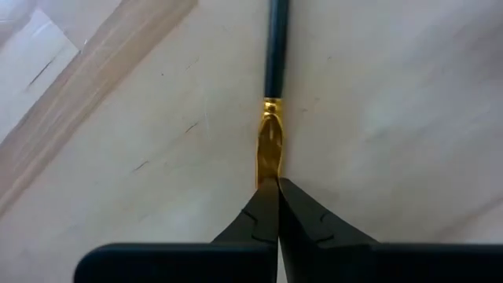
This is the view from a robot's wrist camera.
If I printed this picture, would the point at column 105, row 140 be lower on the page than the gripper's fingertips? no
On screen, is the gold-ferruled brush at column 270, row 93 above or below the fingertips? above
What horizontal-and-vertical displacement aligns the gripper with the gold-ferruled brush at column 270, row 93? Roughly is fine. left: 0 centimeters, up: 4 centimeters
